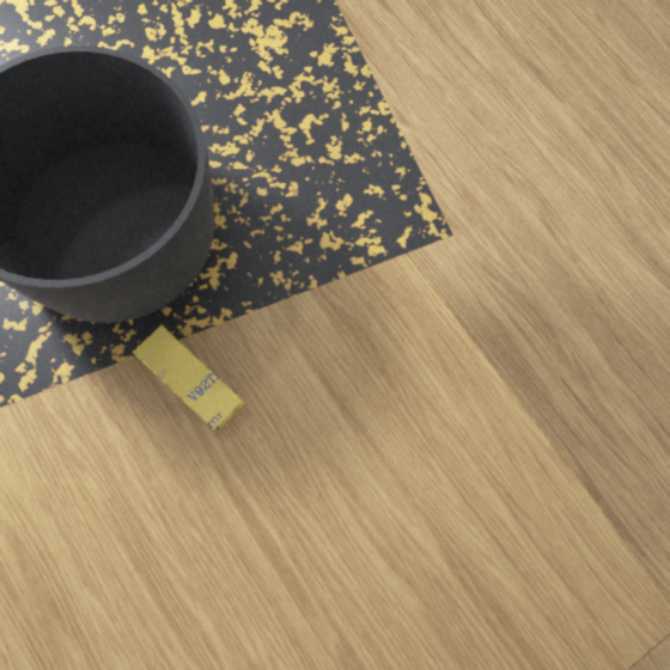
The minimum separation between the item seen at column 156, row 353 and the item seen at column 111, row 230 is 1.4 centimetres.
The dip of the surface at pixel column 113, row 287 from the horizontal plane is 88 degrees.
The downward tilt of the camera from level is 74 degrees.
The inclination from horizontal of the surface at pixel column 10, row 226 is 82 degrees.
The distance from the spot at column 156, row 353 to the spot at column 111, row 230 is 10.7 centimetres.
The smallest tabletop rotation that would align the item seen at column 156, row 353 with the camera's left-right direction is 42 degrees.
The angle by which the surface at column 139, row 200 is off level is 0 degrees.
